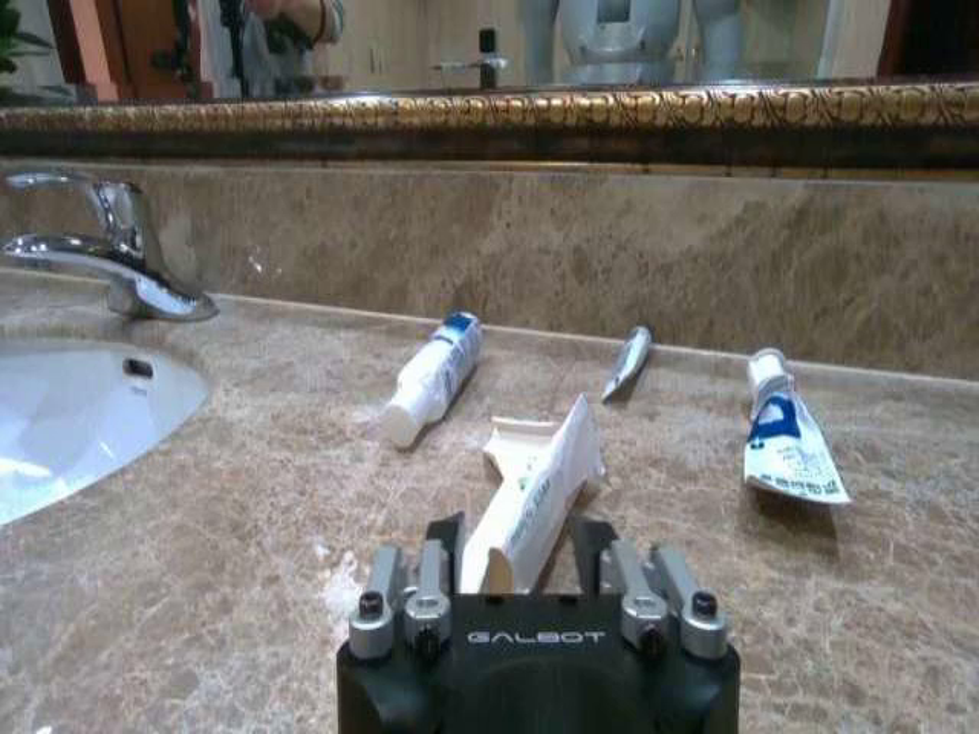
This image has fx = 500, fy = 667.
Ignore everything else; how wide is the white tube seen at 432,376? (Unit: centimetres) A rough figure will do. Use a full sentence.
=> To fit around the white tube seen at 432,376, the fingers should spread 4 cm.
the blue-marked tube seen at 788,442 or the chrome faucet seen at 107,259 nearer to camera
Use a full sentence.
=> Looking at the blue-marked tube seen at 788,442 and the chrome faucet seen at 107,259, what sits nearer the lens is the blue-marked tube.
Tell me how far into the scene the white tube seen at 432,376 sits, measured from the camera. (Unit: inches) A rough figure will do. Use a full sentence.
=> The depth of the white tube seen at 432,376 is 14 in.
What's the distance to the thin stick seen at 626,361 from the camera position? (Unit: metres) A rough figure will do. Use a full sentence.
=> The estimated depth of the thin stick seen at 626,361 from the camera is 0.41 m.
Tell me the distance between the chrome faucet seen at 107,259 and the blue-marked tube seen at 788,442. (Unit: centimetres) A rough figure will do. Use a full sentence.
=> The distance of the chrome faucet seen at 107,259 from the blue-marked tube seen at 788,442 is about 66 cm.
